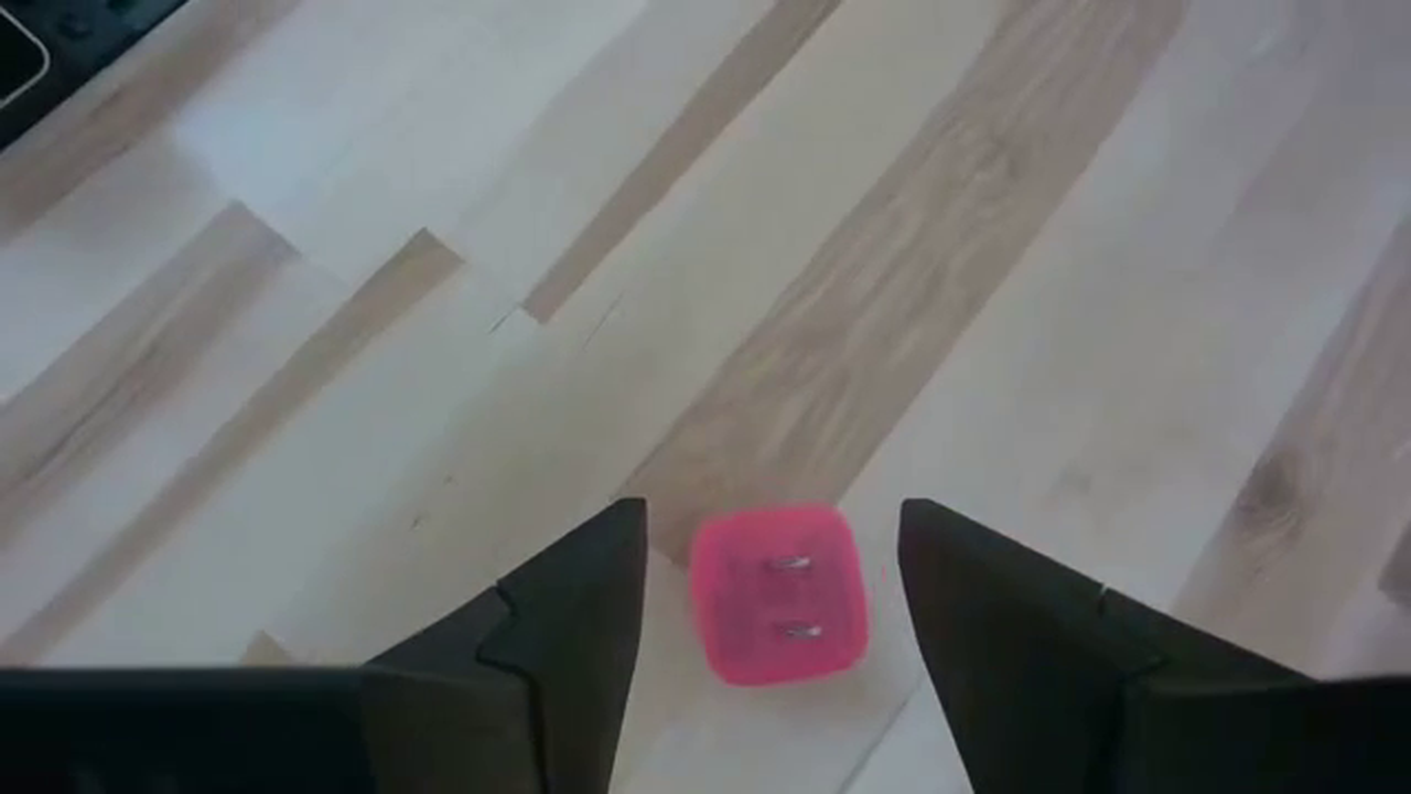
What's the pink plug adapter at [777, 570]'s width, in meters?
0.034 meters

